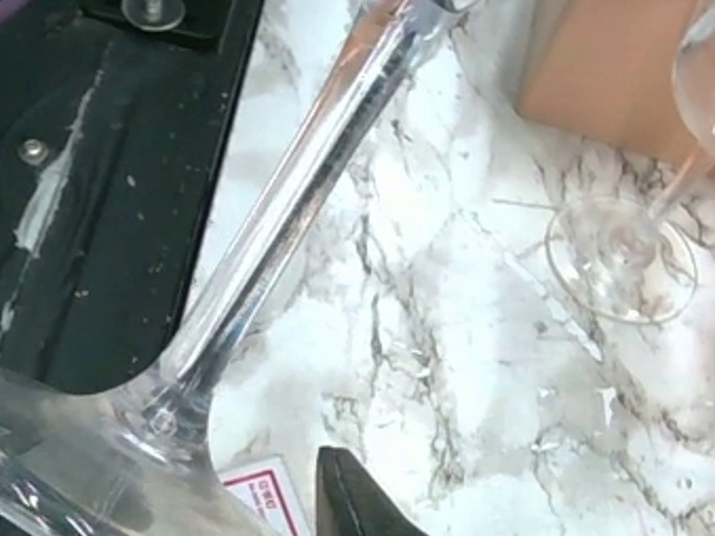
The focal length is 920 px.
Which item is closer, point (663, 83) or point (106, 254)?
point (106, 254)

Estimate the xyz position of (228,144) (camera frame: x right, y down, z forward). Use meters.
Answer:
(-0.059, -0.055, 0.417)

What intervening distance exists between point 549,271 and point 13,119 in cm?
24.5

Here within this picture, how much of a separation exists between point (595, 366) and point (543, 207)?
0.082m

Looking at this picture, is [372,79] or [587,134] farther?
[587,134]

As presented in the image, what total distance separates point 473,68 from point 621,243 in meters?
0.118

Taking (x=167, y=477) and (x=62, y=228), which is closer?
(x=167, y=477)

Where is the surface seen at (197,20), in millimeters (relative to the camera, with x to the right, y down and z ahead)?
(-79, -119, 449)

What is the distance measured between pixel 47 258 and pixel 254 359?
0.094 meters

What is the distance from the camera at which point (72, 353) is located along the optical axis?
34.1 centimetres

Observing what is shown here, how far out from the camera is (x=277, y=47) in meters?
0.457

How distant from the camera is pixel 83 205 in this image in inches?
14.95

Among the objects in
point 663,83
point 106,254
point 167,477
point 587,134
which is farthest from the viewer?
point 587,134

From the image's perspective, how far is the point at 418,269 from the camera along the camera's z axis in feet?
1.309

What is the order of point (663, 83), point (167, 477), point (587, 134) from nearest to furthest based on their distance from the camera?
1. point (167, 477)
2. point (663, 83)
3. point (587, 134)

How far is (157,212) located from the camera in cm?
38.8

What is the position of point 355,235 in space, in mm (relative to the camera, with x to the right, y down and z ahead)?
(-2, -13, 403)

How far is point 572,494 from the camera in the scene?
354 millimetres

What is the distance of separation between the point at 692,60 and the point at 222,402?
0.202 m

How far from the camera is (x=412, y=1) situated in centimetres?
13.3

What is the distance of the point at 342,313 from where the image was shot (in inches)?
14.92

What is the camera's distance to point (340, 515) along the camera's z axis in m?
0.108

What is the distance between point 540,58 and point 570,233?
0.082m
